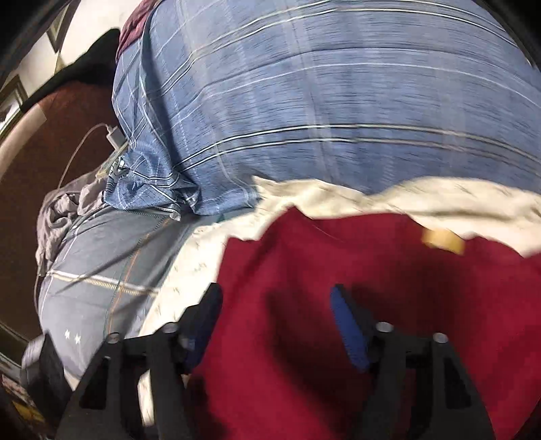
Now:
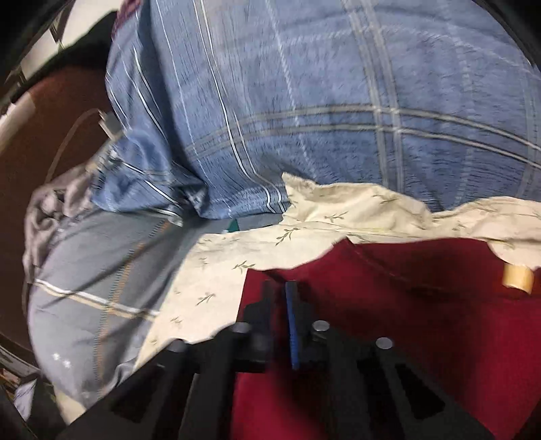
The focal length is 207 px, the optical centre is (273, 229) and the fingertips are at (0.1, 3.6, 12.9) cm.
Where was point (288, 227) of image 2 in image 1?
[258, 214]
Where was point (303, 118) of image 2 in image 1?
[264, 136]
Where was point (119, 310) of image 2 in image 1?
[128, 289]
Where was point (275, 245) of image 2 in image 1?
[249, 227]
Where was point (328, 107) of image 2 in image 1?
[281, 128]
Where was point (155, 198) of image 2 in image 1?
[159, 199]
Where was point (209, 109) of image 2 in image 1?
[200, 130]
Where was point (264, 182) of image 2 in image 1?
[242, 184]
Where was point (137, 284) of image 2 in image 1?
[144, 267]
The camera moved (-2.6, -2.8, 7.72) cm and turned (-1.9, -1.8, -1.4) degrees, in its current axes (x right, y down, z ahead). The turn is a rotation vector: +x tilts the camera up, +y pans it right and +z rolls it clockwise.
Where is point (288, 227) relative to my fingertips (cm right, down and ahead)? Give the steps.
Match in image 1: (258, 214)
Lens distortion: small
Corrected for the turn = (258, 214) rotated by (1.9, 1.8, 1.4) degrees = (265, 207)
Shift in x = 265 − 288 = -23 px
Pixels from centre = 265 − 273 = -8 px
Depth = (focal length × move right − pixels from centre × move ahead) / shift = (207 × (-2.6) − (-8) × 7.72) / (-23) = (-538.2 − (-61.76)) / (-23) = -476.44 / (-23) = 20.7 cm
Right of the camera = (x − centre x) × depth / focal length = (288 − 273) × 20.7 / 207 = 1.5 cm
Down from the camera = (y − centre y) × depth / focal length = (227 − 229) × 20.7 / 207 = -0.2 cm
From the fingertips = (right, down, depth) − fingertips = (1.5, -0.2, 20.7) − (0.1, 3.6, 12.9) = (1.4, -3.8, 7.8) cm
Is that point where the fingertips would close? no
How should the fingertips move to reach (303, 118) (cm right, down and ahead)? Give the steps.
Match in image 1: (264, 136)
Lens distortion: too large to triangulate
Depth by eye ≈ 16.0 cm
Right of the camera ≈ 2.5 cm
Down from the camera ≈ -9.6 cm
From the fingertips = (right, down, depth) − fingertips = (2.5, -9.6, 16.0) − (0.1, 3.6, 12.9) = (2.4, -13.2, 3.1) cm
Is that point where the fingertips would close? no
